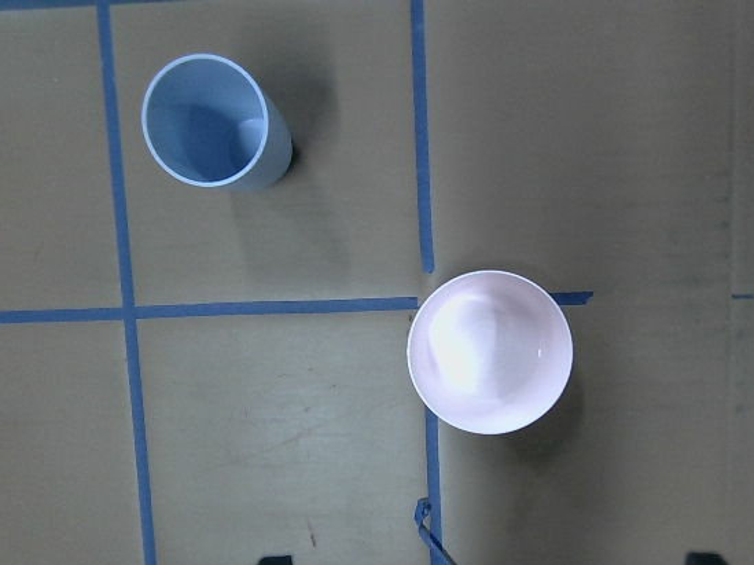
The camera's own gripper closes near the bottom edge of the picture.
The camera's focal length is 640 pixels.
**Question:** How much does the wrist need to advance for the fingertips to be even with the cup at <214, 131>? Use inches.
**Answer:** 12.9 inches

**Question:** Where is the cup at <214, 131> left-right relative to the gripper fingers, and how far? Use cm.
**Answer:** left 18.1 centimeters

